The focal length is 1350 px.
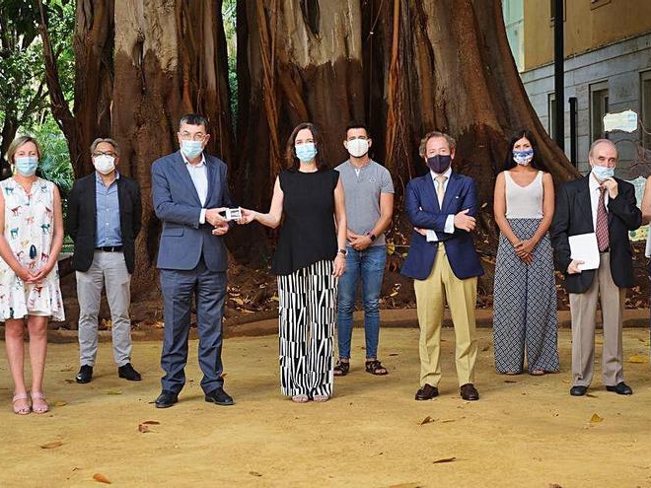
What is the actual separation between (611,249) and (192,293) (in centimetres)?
281

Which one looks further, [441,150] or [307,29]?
[307,29]

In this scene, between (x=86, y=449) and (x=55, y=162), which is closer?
(x=86, y=449)

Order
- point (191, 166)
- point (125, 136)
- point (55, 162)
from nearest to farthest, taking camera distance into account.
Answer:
point (191, 166)
point (125, 136)
point (55, 162)

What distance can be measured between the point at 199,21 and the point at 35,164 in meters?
6.23

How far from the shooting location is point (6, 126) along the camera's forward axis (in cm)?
3164

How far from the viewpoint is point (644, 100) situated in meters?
26.3

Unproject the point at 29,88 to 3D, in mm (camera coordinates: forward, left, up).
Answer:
(31383, 6895, 3625)

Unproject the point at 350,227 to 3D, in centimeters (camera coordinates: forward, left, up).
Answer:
(1008, -19, 13)

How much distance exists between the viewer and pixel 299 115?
14.7m

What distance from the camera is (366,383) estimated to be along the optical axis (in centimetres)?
972

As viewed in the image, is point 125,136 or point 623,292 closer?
point 623,292

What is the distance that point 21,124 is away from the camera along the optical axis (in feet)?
107

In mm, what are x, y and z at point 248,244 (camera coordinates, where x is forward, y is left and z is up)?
(15954, 915, -12)

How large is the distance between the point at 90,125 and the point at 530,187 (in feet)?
25.3

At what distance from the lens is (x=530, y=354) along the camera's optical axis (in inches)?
397

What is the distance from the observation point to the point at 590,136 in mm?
29860

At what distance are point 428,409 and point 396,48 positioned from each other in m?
6.67

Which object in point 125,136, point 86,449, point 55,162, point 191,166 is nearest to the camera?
point 86,449

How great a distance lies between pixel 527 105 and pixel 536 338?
20.3 ft

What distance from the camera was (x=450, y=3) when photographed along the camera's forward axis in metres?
15.3

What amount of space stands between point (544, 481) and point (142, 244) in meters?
8.03

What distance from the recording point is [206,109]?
14.5 meters
